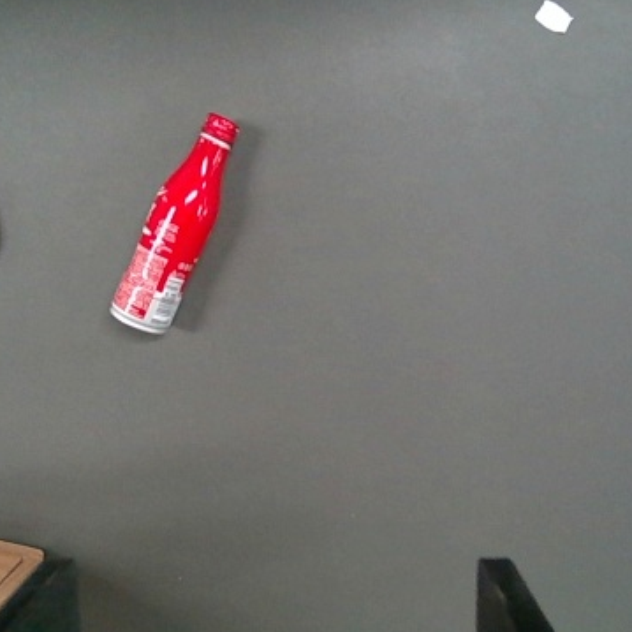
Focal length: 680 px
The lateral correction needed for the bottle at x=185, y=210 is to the left.
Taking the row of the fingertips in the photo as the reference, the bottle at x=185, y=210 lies above it.
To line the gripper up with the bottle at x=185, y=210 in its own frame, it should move 0.094 meters left and 0.106 meters up.
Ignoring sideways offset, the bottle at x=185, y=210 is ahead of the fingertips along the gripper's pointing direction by 0.406 meters.
